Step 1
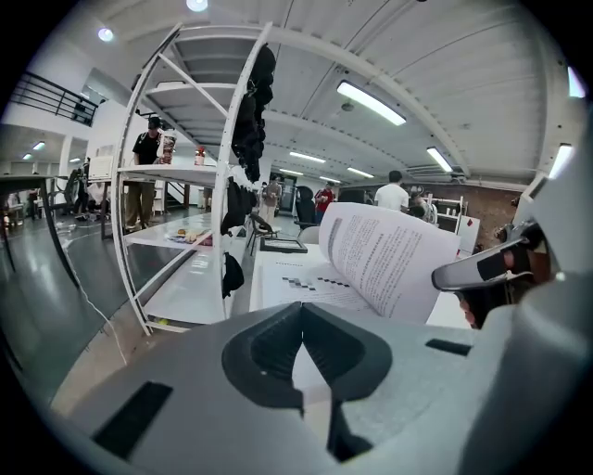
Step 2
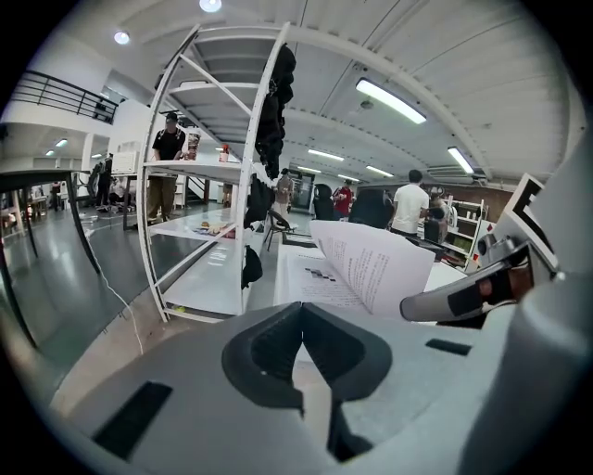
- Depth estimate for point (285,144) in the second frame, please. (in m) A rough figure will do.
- Point (285,144) in the second frame sits about 4.2 m away.
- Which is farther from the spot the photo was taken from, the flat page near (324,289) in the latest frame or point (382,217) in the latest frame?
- It's point (382,217) in the latest frame.
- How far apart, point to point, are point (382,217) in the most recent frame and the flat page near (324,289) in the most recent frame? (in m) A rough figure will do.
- roughly 1.2 m
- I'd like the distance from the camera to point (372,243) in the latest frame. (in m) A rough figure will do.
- Roughly 0.2 m from the viewpoint.
